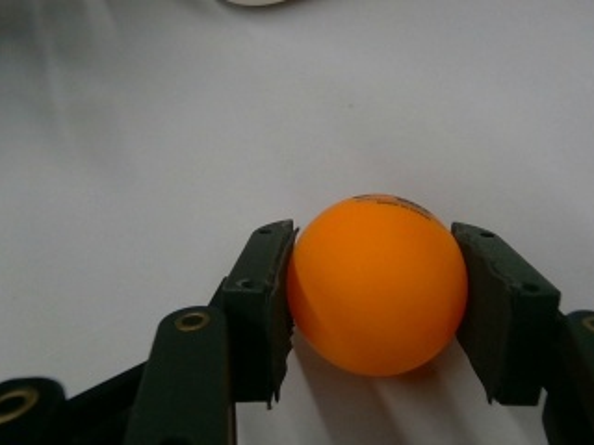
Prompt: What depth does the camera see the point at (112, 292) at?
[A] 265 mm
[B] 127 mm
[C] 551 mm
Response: B

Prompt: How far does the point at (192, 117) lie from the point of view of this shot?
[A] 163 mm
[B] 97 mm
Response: A

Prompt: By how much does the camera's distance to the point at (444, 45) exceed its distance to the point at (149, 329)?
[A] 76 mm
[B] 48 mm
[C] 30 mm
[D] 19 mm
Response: B

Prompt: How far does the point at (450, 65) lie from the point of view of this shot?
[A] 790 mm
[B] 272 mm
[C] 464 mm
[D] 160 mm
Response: D

